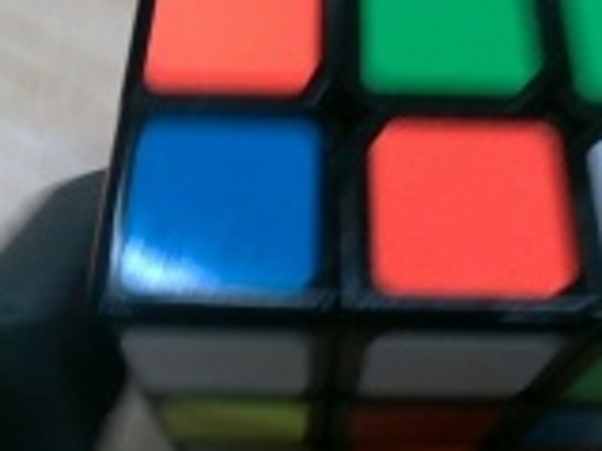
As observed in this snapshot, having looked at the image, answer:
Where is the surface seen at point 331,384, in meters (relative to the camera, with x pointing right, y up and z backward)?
(0.002, -0.012, -0.065)

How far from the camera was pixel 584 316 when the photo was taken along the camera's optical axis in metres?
0.061

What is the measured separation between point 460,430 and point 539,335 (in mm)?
25

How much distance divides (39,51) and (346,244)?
0.105 meters

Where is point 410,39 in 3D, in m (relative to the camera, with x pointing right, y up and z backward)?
(0.009, 0.015, -0.064)

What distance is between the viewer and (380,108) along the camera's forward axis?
6.1 cm

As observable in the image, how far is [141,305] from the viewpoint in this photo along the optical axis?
0.054 meters

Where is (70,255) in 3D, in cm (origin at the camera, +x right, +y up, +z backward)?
(-2.0, -0.3, -7.3)

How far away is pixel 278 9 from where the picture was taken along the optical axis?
6.5 centimetres

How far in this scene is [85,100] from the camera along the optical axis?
13.8 cm

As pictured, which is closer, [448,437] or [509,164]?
[509,164]

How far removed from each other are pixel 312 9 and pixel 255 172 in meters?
0.016

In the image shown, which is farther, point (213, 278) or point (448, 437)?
point (448, 437)

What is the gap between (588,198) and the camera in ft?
0.196

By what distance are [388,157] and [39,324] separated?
0.030 metres

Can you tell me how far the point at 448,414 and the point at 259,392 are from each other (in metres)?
0.017

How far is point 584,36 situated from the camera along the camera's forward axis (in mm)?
64

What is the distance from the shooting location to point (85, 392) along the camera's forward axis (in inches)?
2.85

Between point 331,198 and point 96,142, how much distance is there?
86mm

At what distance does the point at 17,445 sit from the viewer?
6.7cm

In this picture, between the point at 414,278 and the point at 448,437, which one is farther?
the point at 448,437
